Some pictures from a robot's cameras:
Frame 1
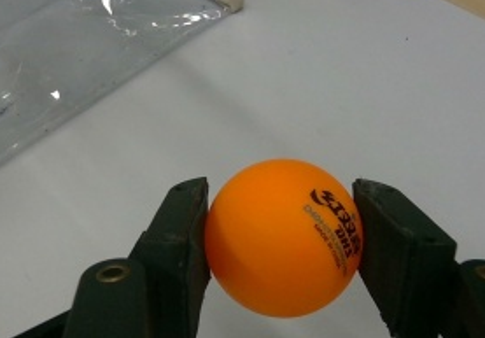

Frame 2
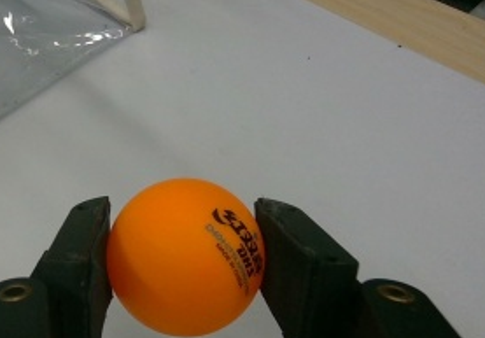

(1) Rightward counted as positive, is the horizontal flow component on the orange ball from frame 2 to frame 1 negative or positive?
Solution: positive
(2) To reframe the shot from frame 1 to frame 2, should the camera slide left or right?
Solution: right
